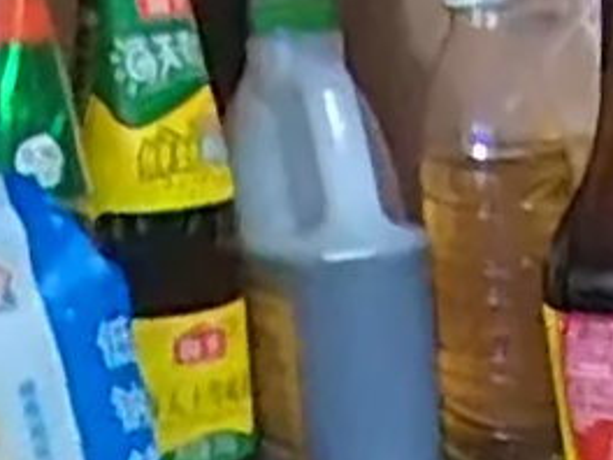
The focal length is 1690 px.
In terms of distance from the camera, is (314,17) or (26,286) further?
(314,17)

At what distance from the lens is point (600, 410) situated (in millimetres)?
643

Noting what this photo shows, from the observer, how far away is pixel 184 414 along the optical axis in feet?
2.25

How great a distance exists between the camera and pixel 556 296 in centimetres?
65.0

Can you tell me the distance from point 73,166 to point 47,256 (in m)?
0.06

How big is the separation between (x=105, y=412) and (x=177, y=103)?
5.72 inches

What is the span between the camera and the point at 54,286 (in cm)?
59.4

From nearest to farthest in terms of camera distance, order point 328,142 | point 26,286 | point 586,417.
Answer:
point 26,286 < point 586,417 < point 328,142

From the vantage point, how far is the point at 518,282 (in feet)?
2.31

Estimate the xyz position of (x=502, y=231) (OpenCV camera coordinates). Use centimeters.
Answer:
(8.1, 0.1, 70.1)

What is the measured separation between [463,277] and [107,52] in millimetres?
170

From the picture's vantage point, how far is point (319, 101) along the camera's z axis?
2.354ft

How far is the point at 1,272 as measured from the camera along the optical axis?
58.0cm

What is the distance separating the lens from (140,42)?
2.225 ft

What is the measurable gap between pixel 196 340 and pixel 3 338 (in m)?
0.12

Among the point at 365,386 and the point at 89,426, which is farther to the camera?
the point at 365,386

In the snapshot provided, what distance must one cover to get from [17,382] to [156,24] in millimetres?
173

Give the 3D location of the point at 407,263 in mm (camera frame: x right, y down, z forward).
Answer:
(41, 14, 697)

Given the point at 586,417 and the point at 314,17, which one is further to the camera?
the point at 314,17

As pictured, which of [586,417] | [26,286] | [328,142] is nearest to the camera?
[26,286]

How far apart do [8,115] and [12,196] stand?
0.152 ft

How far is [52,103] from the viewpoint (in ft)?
2.11

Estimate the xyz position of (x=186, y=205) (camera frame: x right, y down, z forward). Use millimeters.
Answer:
(-47, -10, 678)
